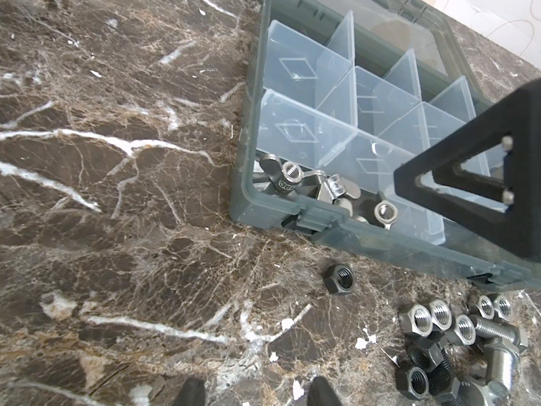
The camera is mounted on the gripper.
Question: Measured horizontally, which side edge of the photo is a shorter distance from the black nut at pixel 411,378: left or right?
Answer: right

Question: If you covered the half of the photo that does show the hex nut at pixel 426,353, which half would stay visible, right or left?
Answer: left

